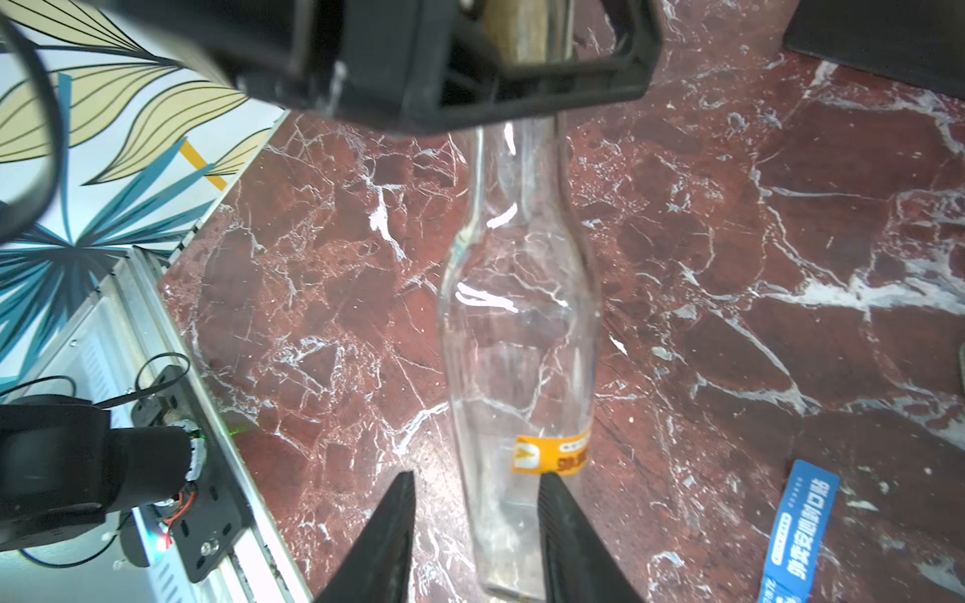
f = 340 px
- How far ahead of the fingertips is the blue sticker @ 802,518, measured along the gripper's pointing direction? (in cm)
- 5.8 cm along the approach axis.
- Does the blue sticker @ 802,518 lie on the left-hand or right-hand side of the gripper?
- Pretty sure it's right.
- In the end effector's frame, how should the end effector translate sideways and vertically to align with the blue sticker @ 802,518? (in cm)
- Shift 18.4 cm right and 10.1 cm down.
